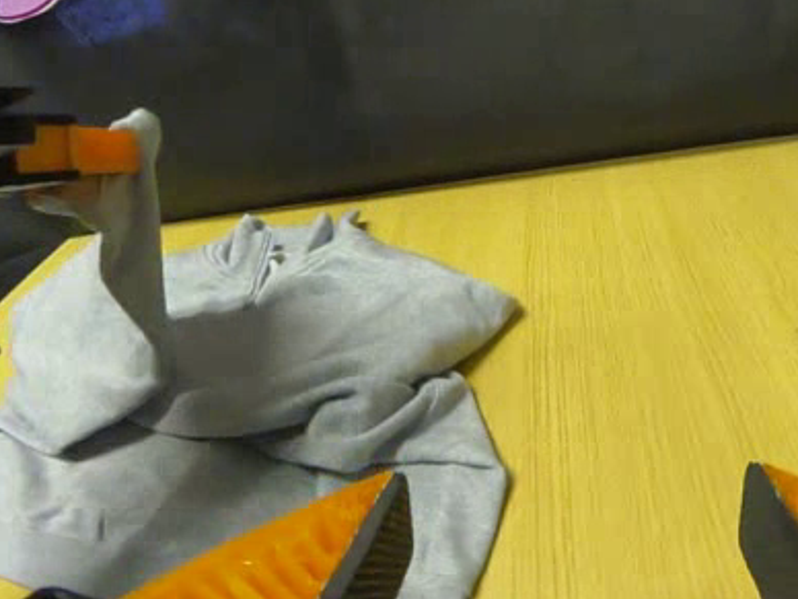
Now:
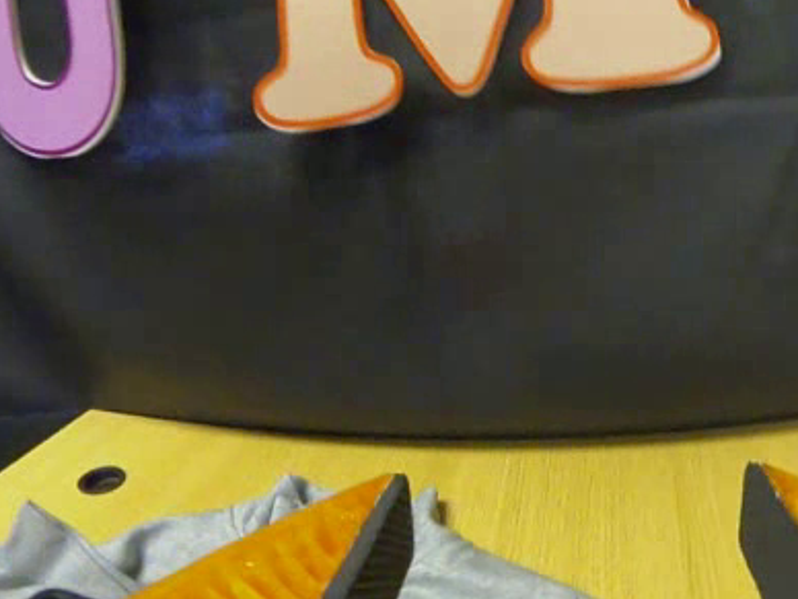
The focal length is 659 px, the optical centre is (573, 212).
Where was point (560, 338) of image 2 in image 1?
[429, 91]
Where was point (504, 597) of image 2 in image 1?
[388, 269]
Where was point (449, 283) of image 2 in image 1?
[341, 57]
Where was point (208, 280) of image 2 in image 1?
[163, 87]
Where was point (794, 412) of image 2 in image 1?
[634, 150]
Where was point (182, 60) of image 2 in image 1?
out of view
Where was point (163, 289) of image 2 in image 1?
[129, 102]
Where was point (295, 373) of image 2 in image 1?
[235, 151]
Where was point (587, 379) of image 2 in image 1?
[454, 123]
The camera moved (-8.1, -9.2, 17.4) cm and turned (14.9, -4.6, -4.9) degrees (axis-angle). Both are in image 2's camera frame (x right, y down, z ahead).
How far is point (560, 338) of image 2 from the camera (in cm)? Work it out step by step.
Match in image 1: (429, 91)
Lens distortion: too large to triangulate
Depth ≈ 52.8 cm
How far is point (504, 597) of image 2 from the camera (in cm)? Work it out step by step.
Match in image 1: (388, 269)
Lens distortion: too large to triangulate
Depth ≈ 34.6 cm
